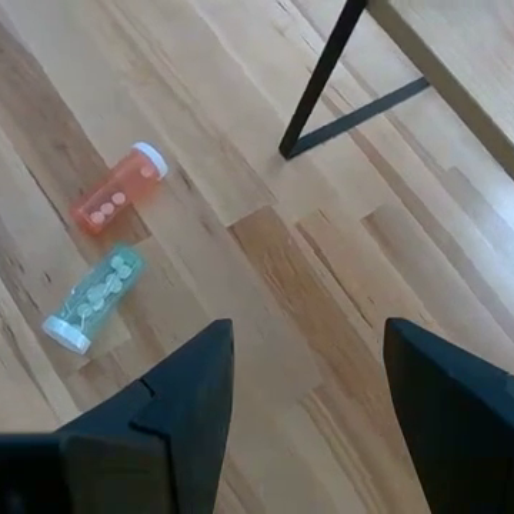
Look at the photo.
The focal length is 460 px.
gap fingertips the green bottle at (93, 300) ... 18.5cm.
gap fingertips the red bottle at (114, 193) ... 22.8cm.
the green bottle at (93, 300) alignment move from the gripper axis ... Left 11.1cm / down 5.6cm.
